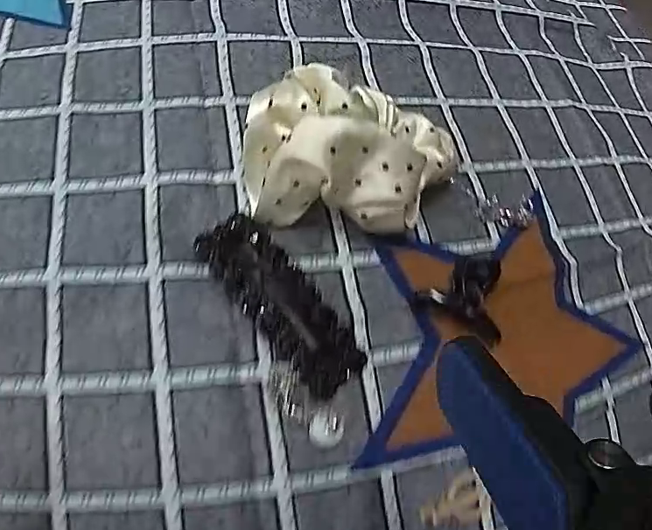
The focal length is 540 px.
From the look of it, point 613,472 is 7.2 centimetres from the camera.
Seen from the camera, of point 69,439 and point 360,313 the further one is point 360,313.
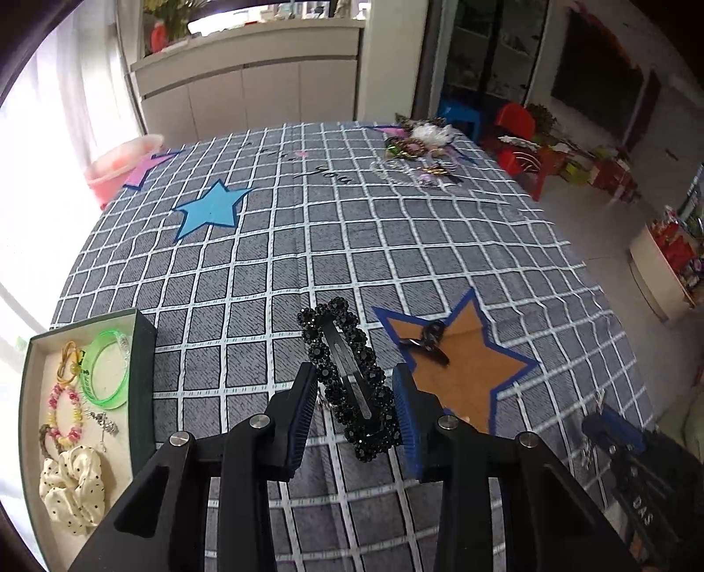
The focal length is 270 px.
From the look of it, point 458,420 is 7.3 centimetres from the camera.
Seen from the camera, of point 443,218 and point 515,427 the further one is point 443,218.
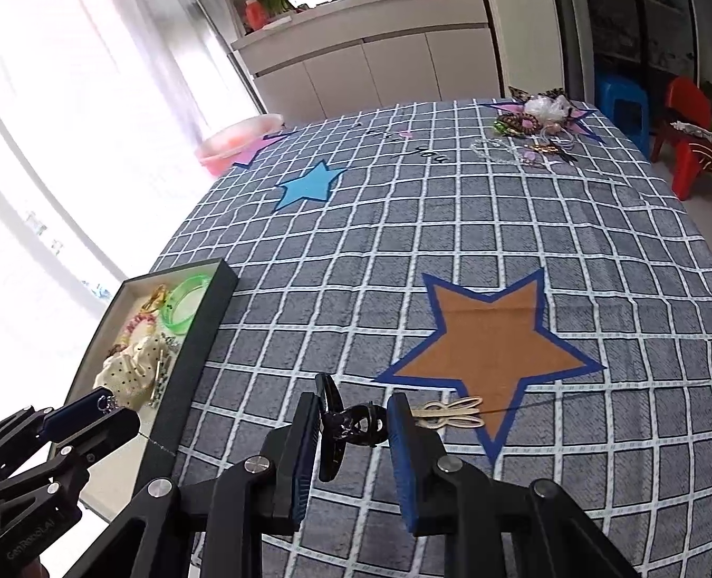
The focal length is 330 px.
From the look of it, point 243,103 is 136.1 centimetres from the camera.
Seen from the camera, of point 93,250 and point 356,232 the further one is point 93,250.
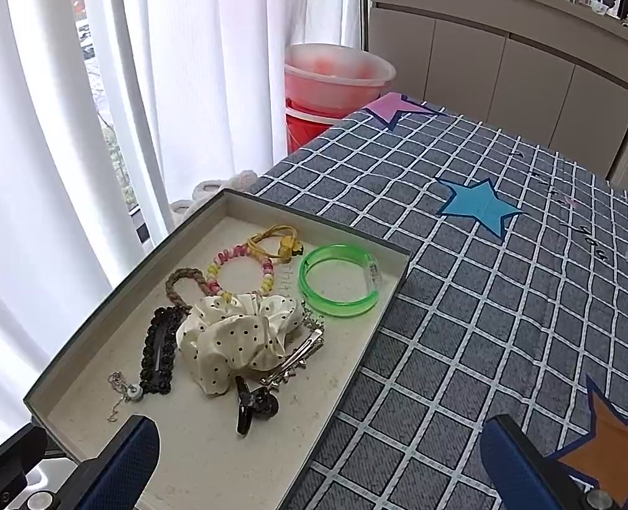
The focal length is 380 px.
From the look of it, point 300,220 is 38.2 centimetres from the camera.
Seen from the camera, of point 404,440 and point 583,320 the further one is point 583,320.
